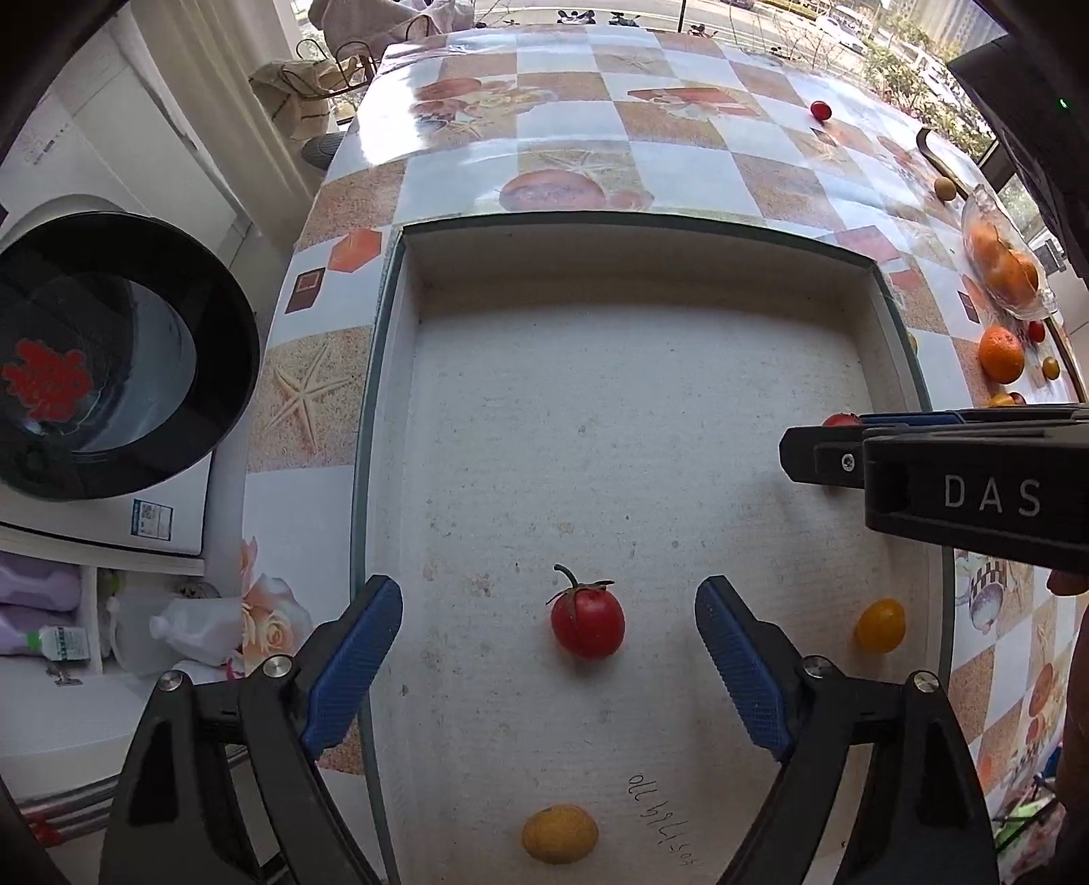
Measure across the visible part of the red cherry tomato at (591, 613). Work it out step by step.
Physical span ≈ 2.2 cm
Edges: (551, 610), (624, 617)
Span in the image = √((624 − 551)² + (617 − 610)²) = 73 px
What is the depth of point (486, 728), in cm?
12.4
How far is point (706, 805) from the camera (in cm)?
11.1
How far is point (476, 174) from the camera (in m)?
0.186
